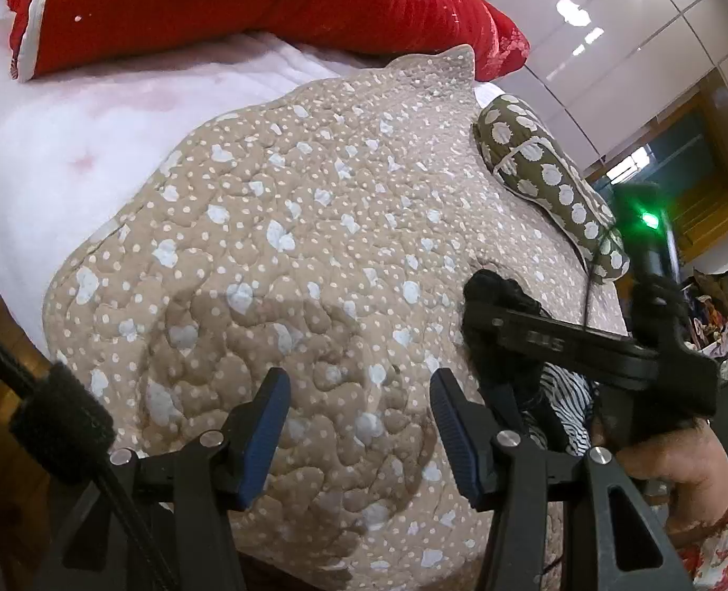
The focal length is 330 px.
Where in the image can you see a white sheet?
[61, 135]

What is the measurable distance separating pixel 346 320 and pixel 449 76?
556 mm

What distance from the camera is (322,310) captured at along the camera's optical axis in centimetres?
15.5

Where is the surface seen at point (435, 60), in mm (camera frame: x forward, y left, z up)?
(437, -122, 399)

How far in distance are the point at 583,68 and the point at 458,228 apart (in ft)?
6.966

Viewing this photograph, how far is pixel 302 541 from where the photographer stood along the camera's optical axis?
0.112m

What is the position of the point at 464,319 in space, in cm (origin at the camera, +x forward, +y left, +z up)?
(22.5, -7.2, -1.8)

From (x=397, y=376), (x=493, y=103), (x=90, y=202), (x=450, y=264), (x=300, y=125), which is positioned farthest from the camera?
(x=493, y=103)

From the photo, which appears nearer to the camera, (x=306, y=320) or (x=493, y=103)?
(x=306, y=320)

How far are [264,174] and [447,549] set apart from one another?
0.245 m

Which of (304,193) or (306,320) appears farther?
(304,193)

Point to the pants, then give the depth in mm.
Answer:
(494, 294), 214 mm

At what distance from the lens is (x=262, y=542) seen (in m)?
0.102

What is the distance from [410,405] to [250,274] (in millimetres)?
106

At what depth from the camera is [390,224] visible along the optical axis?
0.741ft

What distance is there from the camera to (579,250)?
1.691 feet

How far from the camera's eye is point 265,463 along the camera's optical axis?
0.078 meters

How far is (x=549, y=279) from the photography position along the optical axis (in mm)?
374

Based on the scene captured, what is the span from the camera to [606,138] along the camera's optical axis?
1.521 meters
